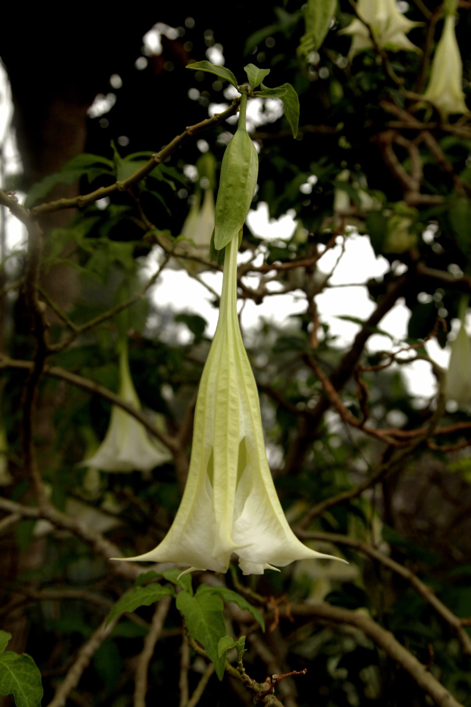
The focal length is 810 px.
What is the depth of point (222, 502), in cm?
42.7
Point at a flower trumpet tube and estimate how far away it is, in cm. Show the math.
Pixel: (228, 466)
Endpoints: (226, 568), (228, 243)
Size in pixels = √((228 - 226)² + (568 - 243)²) = 325 px
Real size ≈ 17.9 cm
Distance = focal length · real size / size in pixels = 810 · 17.9 / 325 = 44.6 cm
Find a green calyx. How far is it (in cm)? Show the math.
Pixel: (235, 183)
Endpoints: (224, 247), (247, 94)
Size in pixels = √((247 - 224)² + (247 - 94)²) = 155 px
Real size ≈ 9.1 cm
Distance = focal length · real size / size in pixels = 810 · 9.1 / 155 = 47.6 cm
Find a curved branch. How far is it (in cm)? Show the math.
Pixel: (138, 172)
Endpoints: (32, 217), (235, 111)
Size in pixels = √((235 - 32)² + (217 - 111)²) = 229 px
Real size ≈ 13.7 cm
Distance = focal length · real size / size in pixels = 810 · 13.7 / 229 = 48.5 cm
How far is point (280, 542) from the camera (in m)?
0.42
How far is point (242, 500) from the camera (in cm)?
44.8
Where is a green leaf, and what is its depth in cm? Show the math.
Pixel: (205, 624)
Endpoints: (186, 592), (222, 678)
Size in pixels = √((222 - 186)² + (678 - 592)²) = 93 px
Real size ≈ 6.0 cm
Distance = focal length · real size / size in pixels = 810 · 6.0 / 93 = 52.3 cm
